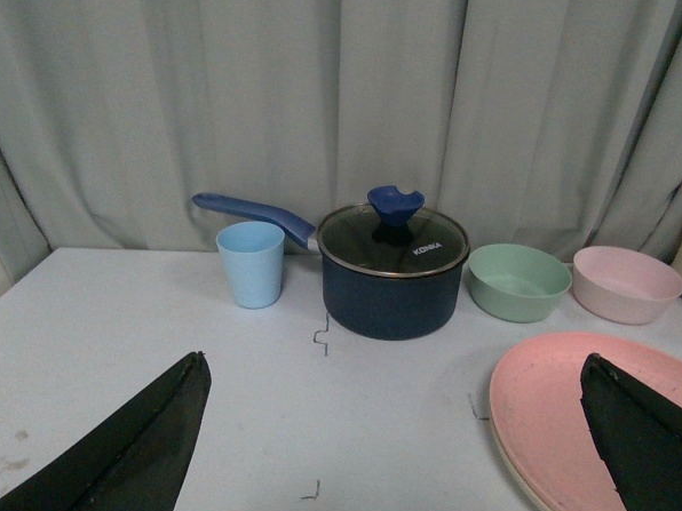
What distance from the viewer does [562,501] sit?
1.068ft

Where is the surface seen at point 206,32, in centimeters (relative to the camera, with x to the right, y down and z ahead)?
(-13.7, -22.8, 46.7)

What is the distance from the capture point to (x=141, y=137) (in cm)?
52.9

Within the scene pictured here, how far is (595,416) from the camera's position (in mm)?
93

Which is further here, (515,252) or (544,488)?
(515,252)

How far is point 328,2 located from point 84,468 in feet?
1.591

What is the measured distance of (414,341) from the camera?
497mm

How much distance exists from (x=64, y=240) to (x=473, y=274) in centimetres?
55.9

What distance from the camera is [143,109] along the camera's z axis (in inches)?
20.06

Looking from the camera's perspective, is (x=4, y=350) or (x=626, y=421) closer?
(x=626, y=421)

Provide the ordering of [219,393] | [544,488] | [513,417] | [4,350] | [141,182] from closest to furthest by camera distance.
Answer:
[544,488]
[513,417]
[219,393]
[4,350]
[141,182]

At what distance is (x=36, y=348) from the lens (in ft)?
1.579

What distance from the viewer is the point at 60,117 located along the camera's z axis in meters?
0.534

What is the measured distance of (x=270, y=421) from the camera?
39.8 centimetres

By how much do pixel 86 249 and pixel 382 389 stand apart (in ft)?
1.604

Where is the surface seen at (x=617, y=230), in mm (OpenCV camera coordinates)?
(367, -33, 600)

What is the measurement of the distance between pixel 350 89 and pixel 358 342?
10.77 inches
